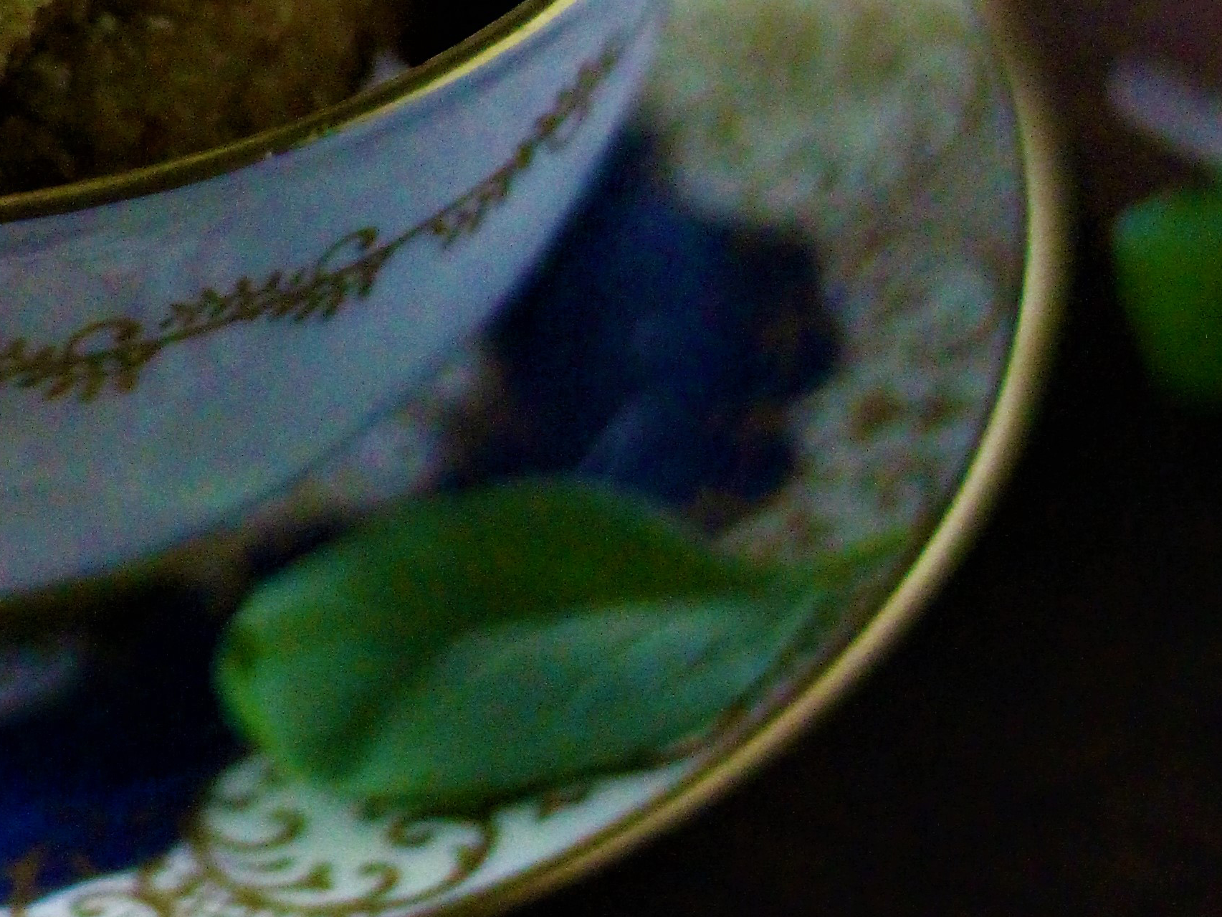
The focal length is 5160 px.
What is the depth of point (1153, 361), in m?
0.351
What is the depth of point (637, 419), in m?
0.331
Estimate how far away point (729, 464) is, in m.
0.325
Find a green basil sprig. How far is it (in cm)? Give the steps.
Pixel: (506, 641)
Edge pixels: (223, 685), (870, 559)
Span in pixels = sqrt((870 - 223)^2 + (685 - 559)^2) = 659 px
True span: about 3.9 cm
Depth = focal length * true span / span in pixels = 5160 * 3.9 / 659 = 30.5 cm
